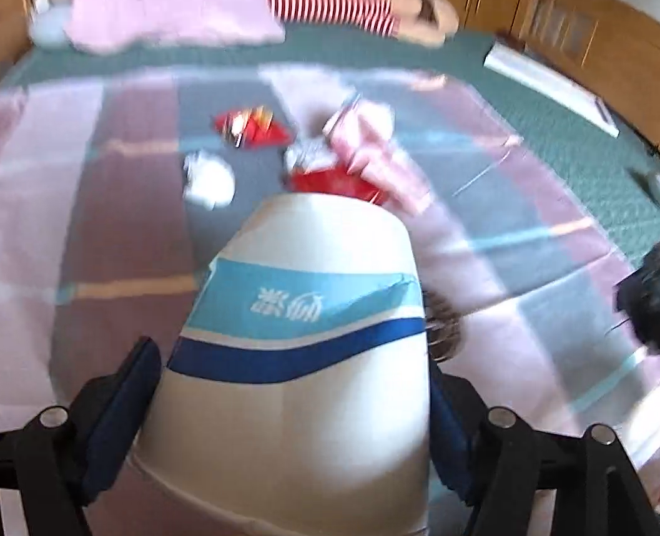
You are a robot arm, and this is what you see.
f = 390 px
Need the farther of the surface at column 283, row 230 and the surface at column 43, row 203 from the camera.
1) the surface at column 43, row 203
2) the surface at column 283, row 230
1) the surface at column 43, row 203
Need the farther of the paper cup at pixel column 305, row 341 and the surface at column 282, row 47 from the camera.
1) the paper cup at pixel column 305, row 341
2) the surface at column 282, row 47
2) the surface at column 282, row 47
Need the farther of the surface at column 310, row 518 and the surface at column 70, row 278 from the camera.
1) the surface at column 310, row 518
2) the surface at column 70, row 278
2) the surface at column 70, row 278
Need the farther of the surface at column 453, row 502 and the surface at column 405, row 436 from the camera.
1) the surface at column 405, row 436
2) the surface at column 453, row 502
2) the surface at column 453, row 502
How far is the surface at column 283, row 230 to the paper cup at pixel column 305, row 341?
1.3 inches
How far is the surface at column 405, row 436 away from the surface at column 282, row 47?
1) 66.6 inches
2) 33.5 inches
2) 33.5 inches
